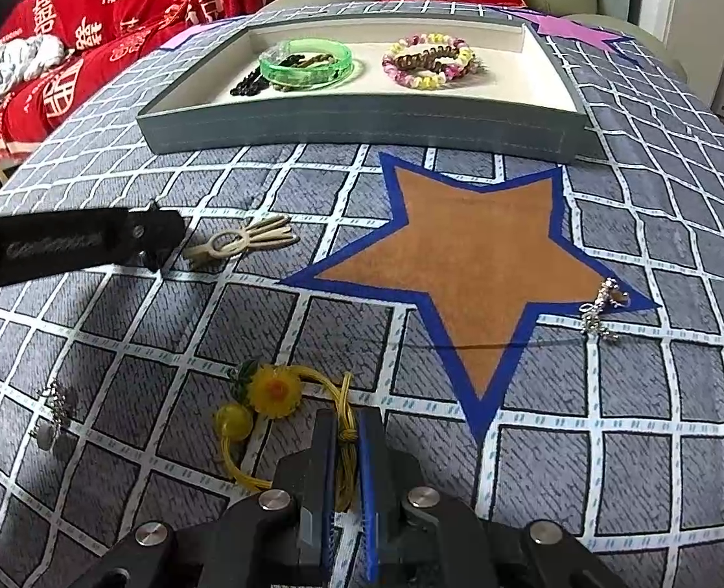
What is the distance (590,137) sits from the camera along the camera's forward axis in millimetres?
227

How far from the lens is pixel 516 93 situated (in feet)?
0.861

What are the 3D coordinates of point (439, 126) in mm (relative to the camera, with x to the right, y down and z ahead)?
(44, -94, 208)

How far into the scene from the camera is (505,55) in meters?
0.316

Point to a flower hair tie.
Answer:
[277, 388]

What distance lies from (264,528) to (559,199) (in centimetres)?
19.8

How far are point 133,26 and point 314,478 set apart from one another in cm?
199.4

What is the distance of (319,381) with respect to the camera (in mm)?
139

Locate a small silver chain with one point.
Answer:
(60, 419)

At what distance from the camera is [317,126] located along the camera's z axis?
0.728 ft

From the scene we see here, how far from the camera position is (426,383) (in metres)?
0.136

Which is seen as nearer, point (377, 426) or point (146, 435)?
point (377, 426)

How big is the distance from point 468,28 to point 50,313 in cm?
41.3

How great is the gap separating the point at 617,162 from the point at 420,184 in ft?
0.450

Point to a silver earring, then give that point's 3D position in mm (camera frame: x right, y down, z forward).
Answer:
(603, 304), at (101, 3, 145)

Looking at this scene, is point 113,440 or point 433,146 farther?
point 433,146

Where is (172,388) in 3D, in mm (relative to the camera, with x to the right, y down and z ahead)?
(-74, 37, 141)

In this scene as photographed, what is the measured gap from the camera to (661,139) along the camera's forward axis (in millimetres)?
231

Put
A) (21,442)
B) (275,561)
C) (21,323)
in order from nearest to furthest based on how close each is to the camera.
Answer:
(275,561) < (21,442) < (21,323)

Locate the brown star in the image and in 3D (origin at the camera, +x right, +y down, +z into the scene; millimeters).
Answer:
(472, 262), at (47, -14, 167)

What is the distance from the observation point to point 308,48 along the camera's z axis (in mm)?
309
